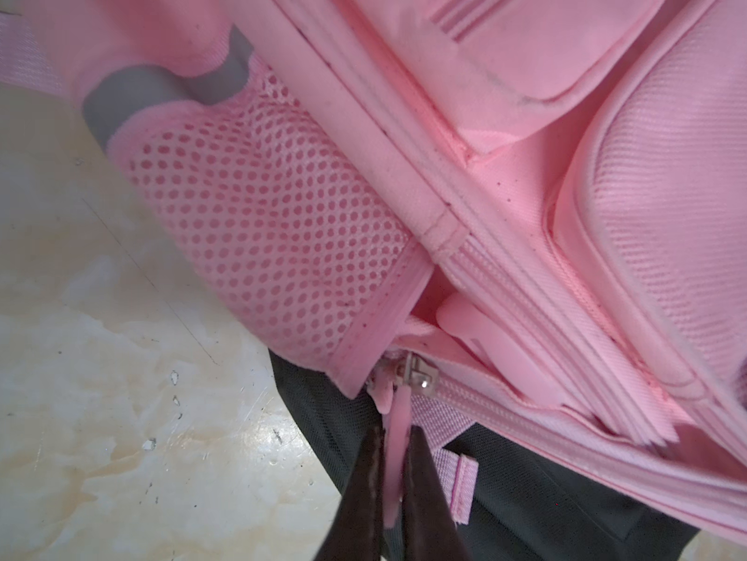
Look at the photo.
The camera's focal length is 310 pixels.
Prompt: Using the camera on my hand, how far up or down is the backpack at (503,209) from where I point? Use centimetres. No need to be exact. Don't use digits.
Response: up by six centimetres

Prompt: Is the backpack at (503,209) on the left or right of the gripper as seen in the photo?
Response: right

